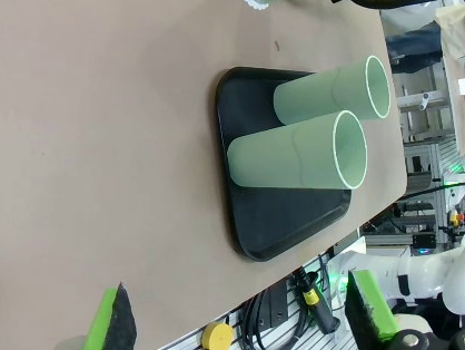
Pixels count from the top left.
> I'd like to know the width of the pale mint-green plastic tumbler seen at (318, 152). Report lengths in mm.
about 72 mm
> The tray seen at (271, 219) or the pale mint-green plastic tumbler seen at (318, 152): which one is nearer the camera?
the pale mint-green plastic tumbler
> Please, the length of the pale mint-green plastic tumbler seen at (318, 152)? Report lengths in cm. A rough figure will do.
about 17 cm
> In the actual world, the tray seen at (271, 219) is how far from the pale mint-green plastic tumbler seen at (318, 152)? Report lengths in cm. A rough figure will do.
about 19 cm
